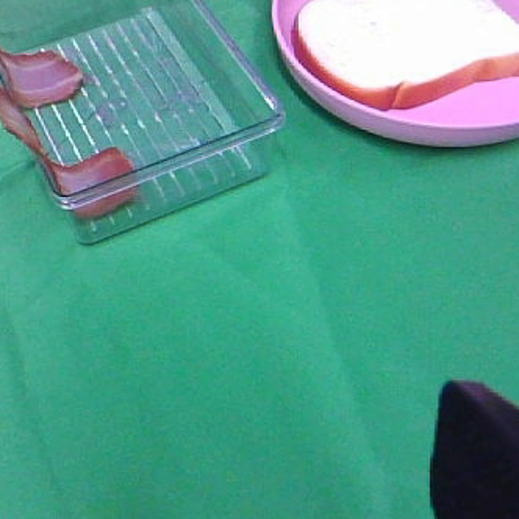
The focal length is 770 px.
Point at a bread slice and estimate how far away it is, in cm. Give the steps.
Location: (397, 38)
Endpoints: (304, 65), (501, 9)
Size in pixels = sqrt((501 - 304)^2 + (65 - 9)^2) = 205 px
Real size: about 12.9 cm
Distance from the camera = focal length * real size / size in pixels = 770 * 12.9 / 205 = 48.5 cm
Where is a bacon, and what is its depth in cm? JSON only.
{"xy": [110, 163], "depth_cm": 45.5}
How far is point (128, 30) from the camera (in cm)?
53.2
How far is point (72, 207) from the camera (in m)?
0.39
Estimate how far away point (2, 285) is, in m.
0.41
